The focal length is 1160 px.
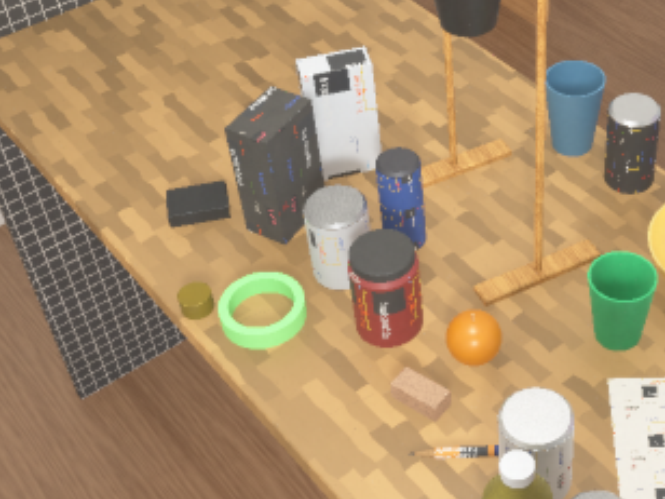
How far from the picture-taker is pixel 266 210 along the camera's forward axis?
1441mm

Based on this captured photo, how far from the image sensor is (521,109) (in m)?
1.609

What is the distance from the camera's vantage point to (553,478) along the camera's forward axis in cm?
112.3

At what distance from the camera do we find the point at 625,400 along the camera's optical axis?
1.239 meters

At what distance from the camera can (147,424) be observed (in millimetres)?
2339

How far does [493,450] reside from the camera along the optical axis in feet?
3.951

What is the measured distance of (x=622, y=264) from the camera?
1272mm

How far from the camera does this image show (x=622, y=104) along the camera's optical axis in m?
1.403

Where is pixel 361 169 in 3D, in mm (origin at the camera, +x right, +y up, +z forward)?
(39, 106, 1545)

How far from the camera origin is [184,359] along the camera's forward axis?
2.443 metres
